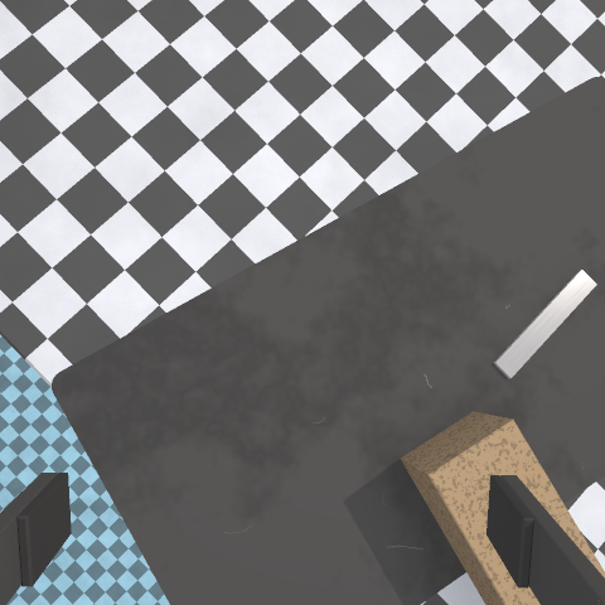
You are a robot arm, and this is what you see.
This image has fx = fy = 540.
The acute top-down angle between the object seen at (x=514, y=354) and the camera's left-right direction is 44 deg.
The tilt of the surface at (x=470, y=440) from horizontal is 89 deg.
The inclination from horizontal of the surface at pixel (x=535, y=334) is 0 deg.
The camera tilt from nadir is 9 deg.
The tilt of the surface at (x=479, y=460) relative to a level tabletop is 0 deg.
